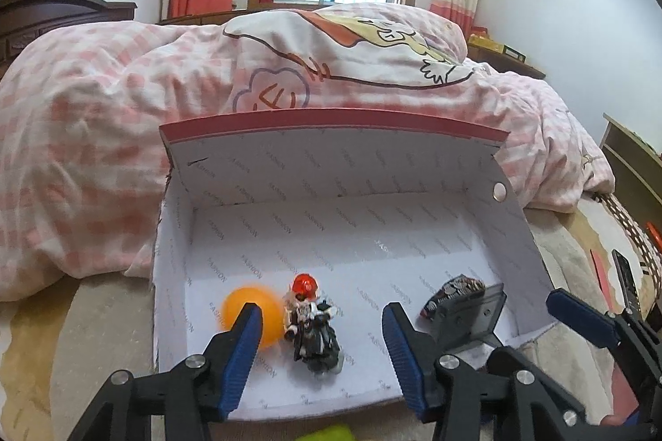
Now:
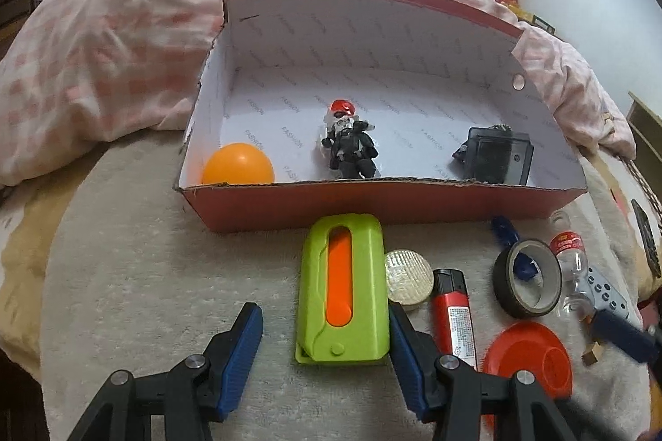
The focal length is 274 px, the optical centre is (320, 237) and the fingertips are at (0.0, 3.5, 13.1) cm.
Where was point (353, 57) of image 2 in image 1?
[318, 188]
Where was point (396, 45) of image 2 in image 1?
[365, 171]
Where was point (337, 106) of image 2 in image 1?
[298, 286]
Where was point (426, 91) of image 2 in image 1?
[397, 219]
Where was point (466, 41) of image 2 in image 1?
[445, 154]
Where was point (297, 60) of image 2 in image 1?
[256, 197]
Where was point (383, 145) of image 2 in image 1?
[346, 314]
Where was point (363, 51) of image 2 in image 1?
[329, 181]
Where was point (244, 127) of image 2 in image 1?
[208, 298]
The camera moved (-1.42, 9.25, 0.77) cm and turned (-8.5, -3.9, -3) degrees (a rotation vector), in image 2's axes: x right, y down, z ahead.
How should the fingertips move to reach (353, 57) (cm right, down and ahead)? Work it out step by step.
Same point in image 1: (318, 188)
Lens distortion: too large to triangulate
Depth by eye ≈ 21.2 cm
Right of the camera ≈ 3.0 cm
Down from the camera ≈ -16.6 cm
From the fingertips = (right, down, depth) - fingertips = (3.0, -16.6, 21.2) - (0.0, 3.5, 13.1) = (3.0, -20.1, 8.1) cm
If I closed now, would that point be between the fingertips? no
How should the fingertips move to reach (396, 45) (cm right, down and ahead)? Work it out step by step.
Same point in image 1: (365, 171)
Lens distortion: too large to triangulate
Depth by eye ≈ 19.9 cm
Right of the camera ≈ 6.9 cm
Down from the camera ≈ -17.6 cm
From the fingertips = (right, down, depth) - fingertips = (6.9, -17.6, 19.9) - (0.0, 3.5, 13.1) = (6.9, -21.1, 6.8) cm
If I closed now, would that point be between the fingertips? no
